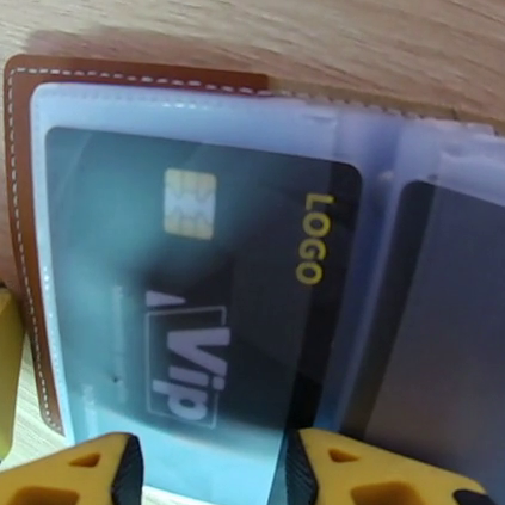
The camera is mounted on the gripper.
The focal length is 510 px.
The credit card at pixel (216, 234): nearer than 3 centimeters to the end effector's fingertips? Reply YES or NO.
NO.
